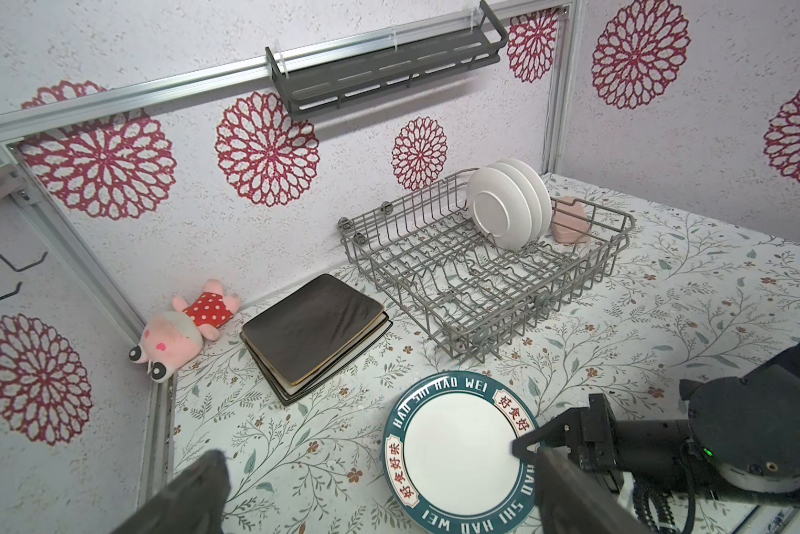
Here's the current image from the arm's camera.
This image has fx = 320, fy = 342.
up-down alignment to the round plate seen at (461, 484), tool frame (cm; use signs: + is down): 28
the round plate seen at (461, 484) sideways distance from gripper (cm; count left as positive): -9
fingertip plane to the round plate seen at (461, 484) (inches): 7
